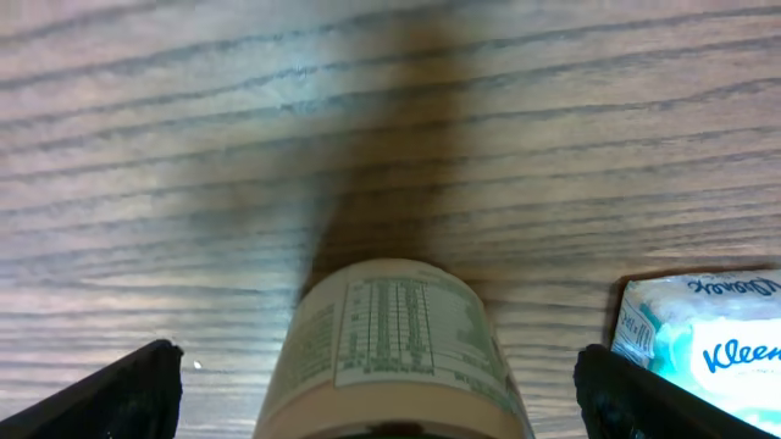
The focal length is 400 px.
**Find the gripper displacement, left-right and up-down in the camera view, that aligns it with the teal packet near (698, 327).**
Right by 0.083 metres, up by 0.001 metres

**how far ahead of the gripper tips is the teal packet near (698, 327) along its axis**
0.012 metres

